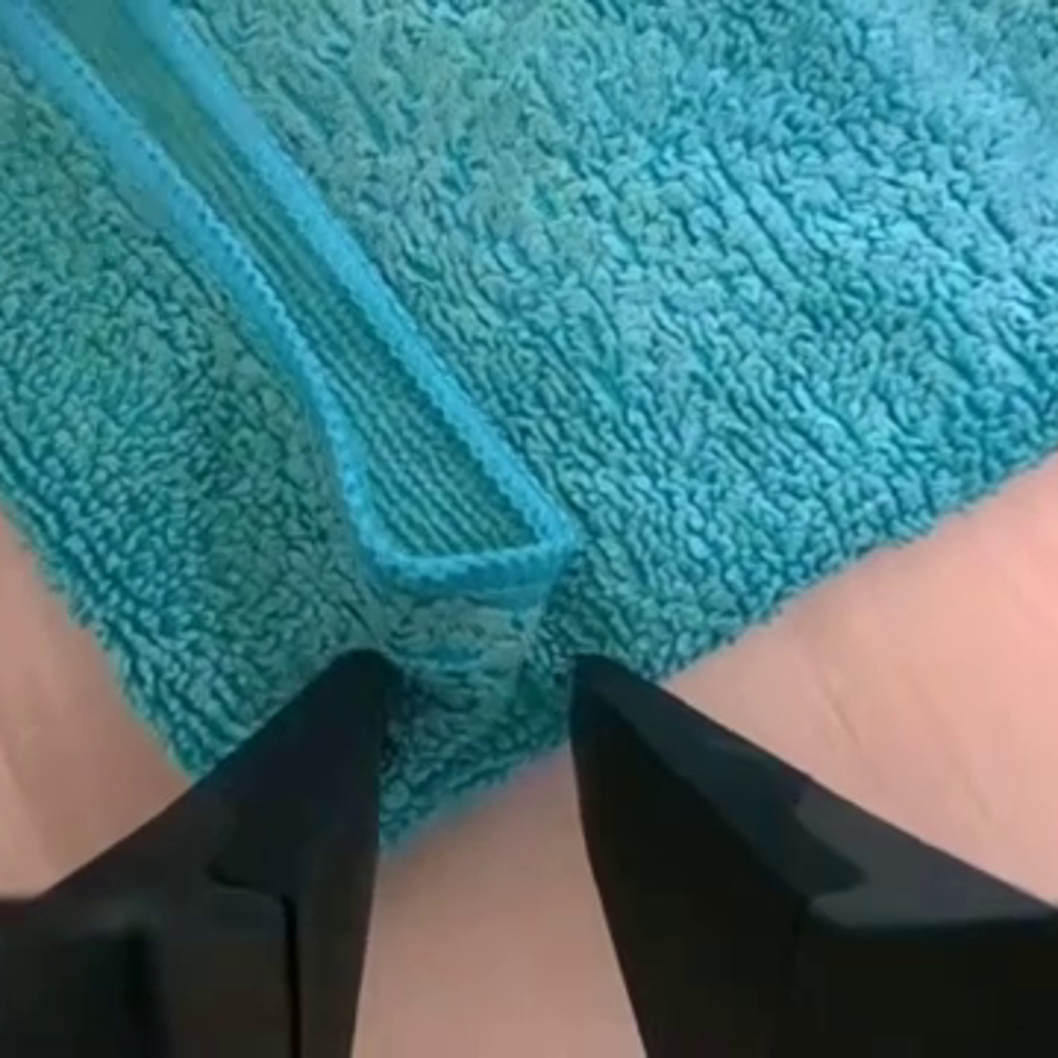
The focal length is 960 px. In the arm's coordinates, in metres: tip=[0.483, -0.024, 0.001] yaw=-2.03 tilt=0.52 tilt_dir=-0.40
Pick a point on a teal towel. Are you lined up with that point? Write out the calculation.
Teal towel: pixel (465, 324)
Going straight down, the gripper lands at: (492, 693)
Error right in the image ≈ -0.003 m
Error up in the image ≈ 0.047 m
Image right, in the arm's axes = (cos(yaw), sin(yaw)) = (cos(-2.03), sin(-2.03)) = (-0.443, -0.896)
Image up, in the arm's axes = (-sin(yaw), cos(yaw)) = (0.896, -0.443)
Move = error right × image right + error up × image up = -0.003 × (-0.443, -0.896) + 0.047 × (0.896, -0.443) = (0.043, -0.018) m
Target = tip + move = (0.483, -0.024) + (0.043, -0.018) = (0.526, -0.042) m
Length of the move = √(0.043² + (-0.018)²) = 0.047 m
Lined up (within 0.02 m)? 0.047 ≥ 0.02, so no
